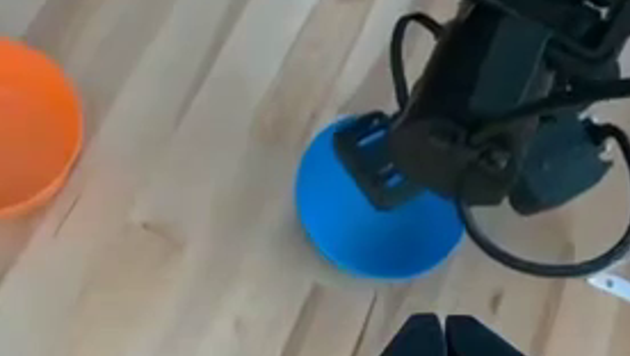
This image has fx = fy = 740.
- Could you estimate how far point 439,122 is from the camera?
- approx. 30.9 centimetres
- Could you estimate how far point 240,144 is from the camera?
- approx. 54.3 centimetres
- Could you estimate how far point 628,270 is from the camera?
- approx. 55.6 centimetres
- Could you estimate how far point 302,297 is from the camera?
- approx. 50.8 centimetres
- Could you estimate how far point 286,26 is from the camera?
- approx. 58.7 centimetres
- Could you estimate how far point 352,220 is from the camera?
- approx. 50.9 centimetres
